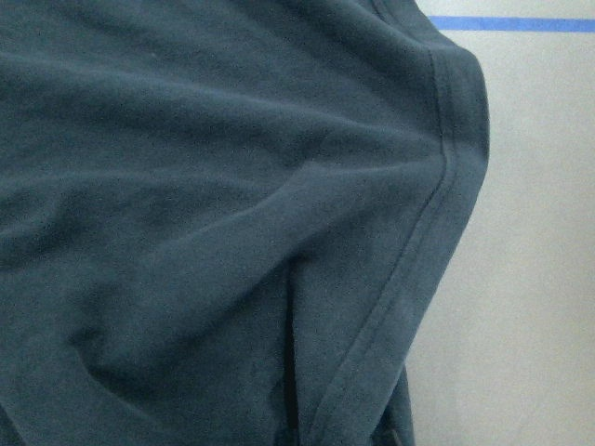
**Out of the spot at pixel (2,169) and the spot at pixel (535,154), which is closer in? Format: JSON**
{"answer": "spot at pixel (2,169)"}

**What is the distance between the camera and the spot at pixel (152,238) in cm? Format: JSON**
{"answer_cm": 20.0}

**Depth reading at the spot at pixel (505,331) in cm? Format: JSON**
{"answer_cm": 20.9}

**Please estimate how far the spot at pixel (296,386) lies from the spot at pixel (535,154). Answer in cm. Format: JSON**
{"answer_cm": 18.0}

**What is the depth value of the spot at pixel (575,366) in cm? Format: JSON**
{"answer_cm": 20.6}

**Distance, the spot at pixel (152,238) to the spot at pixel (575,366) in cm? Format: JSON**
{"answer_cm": 21.1}

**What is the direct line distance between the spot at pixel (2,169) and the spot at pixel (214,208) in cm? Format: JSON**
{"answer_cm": 10.5}

